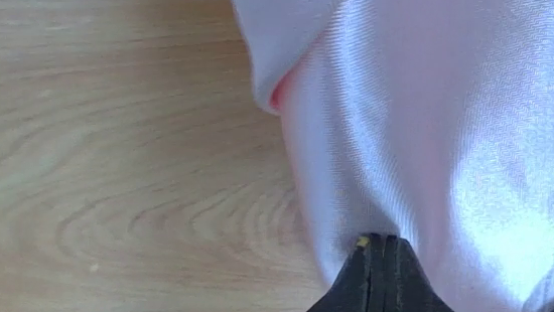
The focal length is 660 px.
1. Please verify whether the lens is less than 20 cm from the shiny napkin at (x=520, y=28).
Yes
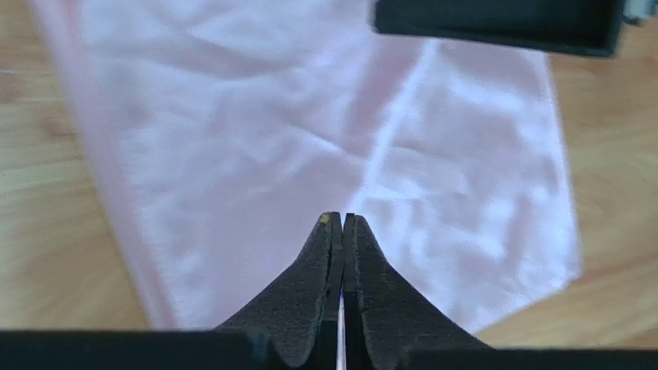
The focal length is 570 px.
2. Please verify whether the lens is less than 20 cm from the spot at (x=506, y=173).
No
